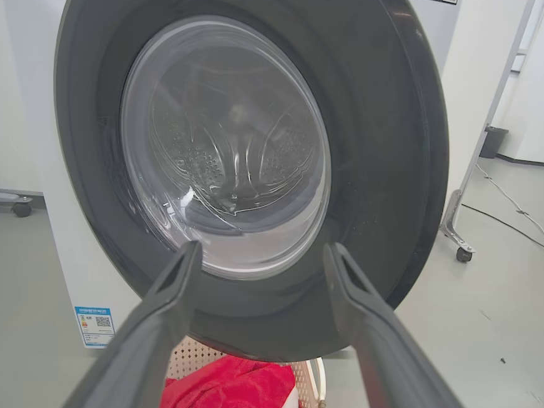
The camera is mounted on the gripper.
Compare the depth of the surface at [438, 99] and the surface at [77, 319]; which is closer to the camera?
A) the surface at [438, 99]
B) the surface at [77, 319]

A)

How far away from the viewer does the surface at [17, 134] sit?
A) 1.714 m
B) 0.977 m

B)

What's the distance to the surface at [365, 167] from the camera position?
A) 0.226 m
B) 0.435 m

A)

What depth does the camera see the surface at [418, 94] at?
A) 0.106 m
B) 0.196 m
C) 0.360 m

B)

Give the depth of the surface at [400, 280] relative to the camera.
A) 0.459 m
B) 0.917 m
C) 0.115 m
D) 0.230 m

D)

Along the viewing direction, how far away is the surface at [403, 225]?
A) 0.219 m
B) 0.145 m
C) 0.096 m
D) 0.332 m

A)

